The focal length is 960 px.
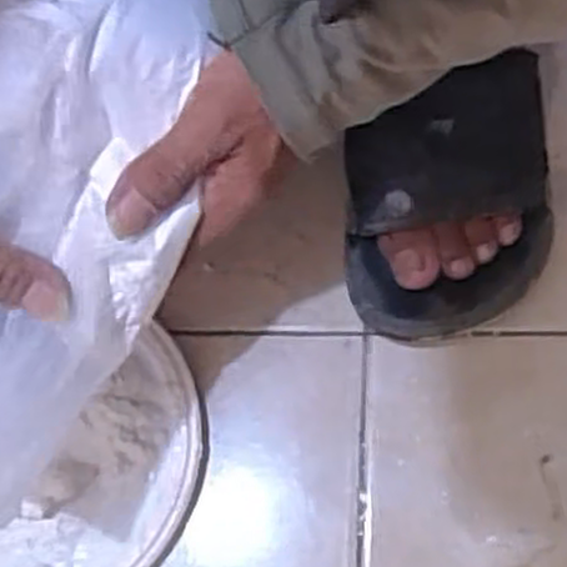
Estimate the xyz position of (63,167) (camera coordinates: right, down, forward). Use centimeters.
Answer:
(-8.8, -4.7, 40.5)

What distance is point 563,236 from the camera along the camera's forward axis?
0.510 meters

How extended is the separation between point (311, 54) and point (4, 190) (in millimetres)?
135

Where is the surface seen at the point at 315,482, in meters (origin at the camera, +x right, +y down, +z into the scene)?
(0.017, 0.103, 0.502)

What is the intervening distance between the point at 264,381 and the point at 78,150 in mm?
176

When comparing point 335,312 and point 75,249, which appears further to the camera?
point 335,312

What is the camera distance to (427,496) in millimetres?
488

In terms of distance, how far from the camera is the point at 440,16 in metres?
0.365

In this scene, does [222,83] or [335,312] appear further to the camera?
[335,312]

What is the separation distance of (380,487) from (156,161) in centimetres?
21.2

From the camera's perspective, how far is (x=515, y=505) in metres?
0.479

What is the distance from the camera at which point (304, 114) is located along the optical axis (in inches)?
15.16

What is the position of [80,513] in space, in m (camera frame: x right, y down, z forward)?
(-0.102, 0.117, 0.511)

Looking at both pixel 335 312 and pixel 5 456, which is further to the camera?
pixel 335 312

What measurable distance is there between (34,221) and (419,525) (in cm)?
23.8

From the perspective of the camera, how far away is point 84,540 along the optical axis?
50.1 cm

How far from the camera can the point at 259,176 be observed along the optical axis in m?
0.398

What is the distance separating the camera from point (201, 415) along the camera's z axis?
1.682 ft

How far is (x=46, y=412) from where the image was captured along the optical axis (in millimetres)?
409

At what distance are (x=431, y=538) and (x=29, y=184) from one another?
0.842ft

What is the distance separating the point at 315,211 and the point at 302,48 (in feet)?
0.528
